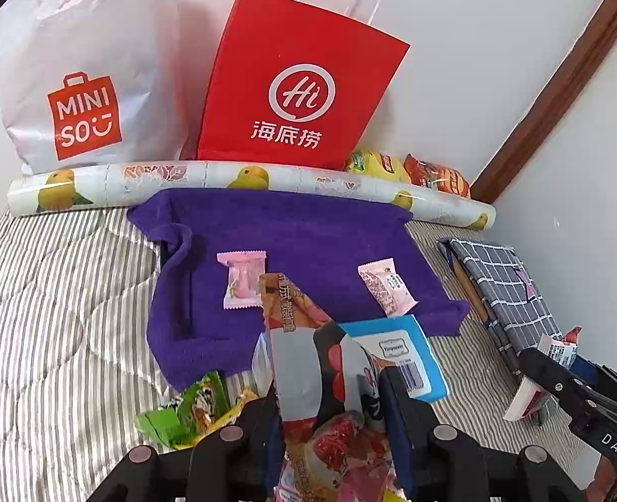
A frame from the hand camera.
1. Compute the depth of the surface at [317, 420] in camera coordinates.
roughly 0.084 m
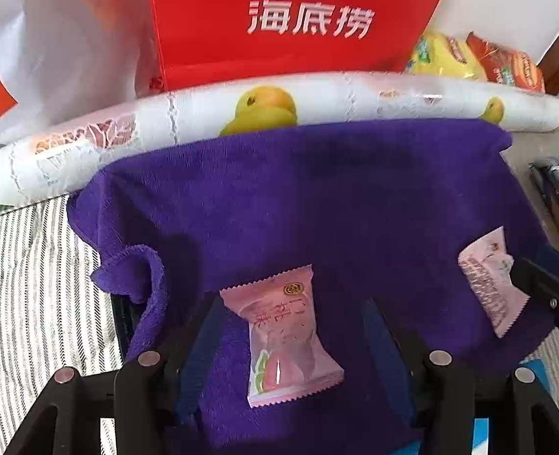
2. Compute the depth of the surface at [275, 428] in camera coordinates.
roughly 0.144 m
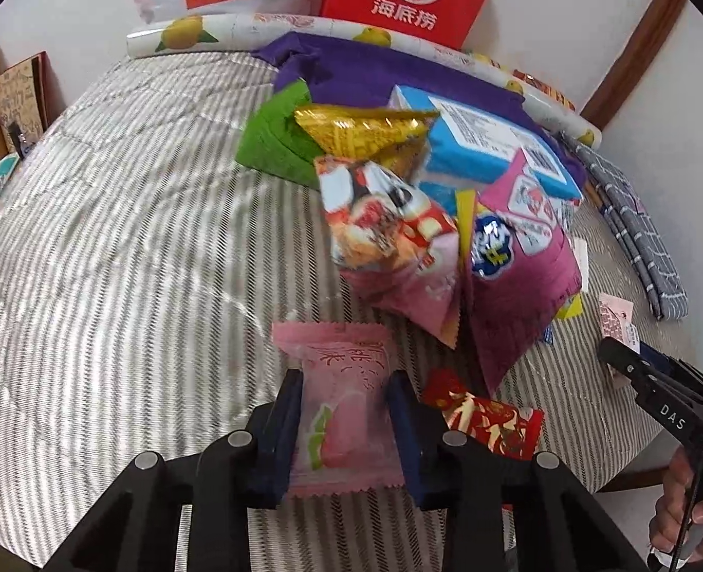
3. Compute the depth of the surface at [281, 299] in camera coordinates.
roughly 0.149 m
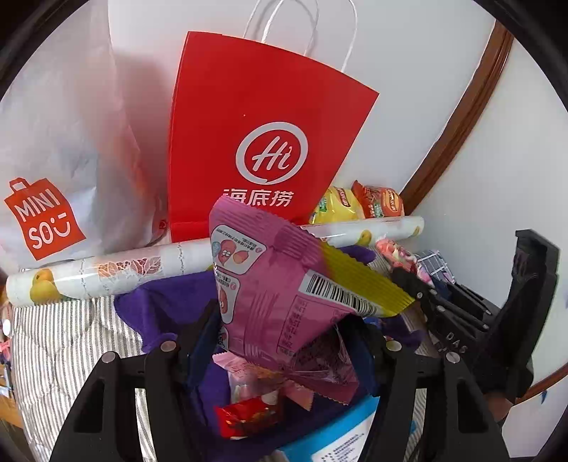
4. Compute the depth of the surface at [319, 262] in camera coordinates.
roughly 0.081 m
